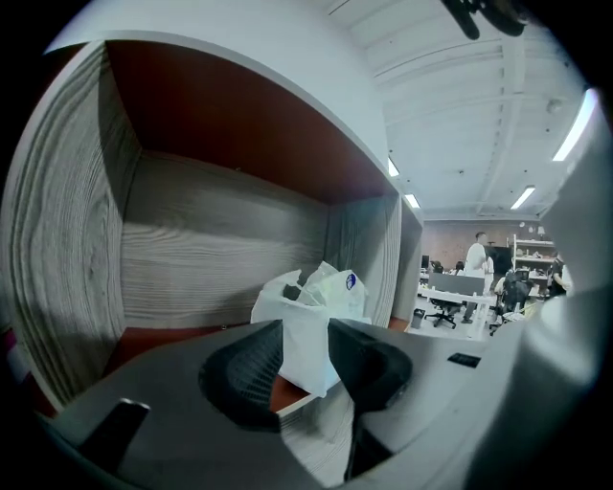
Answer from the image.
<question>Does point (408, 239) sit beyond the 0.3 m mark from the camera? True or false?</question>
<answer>True</answer>
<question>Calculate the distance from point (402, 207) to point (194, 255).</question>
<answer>Around 0.317 m</answer>
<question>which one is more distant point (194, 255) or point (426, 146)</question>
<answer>Point (426, 146)</answer>
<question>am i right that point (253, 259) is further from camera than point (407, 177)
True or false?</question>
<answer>False</answer>
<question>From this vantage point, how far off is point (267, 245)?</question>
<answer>Around 0.203 m</answer>
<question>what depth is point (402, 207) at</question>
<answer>Around 0.221 m</answer>
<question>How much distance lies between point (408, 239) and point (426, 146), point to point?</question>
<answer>Around 2.636 m</answer>
